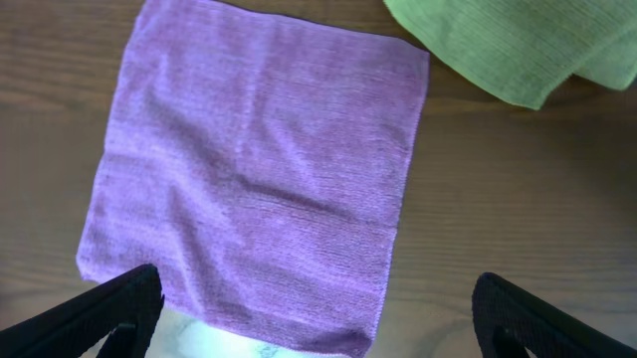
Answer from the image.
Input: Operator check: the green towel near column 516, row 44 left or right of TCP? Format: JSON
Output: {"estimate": "right"}
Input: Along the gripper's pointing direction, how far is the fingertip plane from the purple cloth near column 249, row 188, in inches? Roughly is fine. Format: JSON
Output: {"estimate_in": 8}
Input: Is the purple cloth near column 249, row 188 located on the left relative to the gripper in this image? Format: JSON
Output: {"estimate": true}
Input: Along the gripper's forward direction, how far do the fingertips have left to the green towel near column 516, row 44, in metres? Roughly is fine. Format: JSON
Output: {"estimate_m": 0.22}
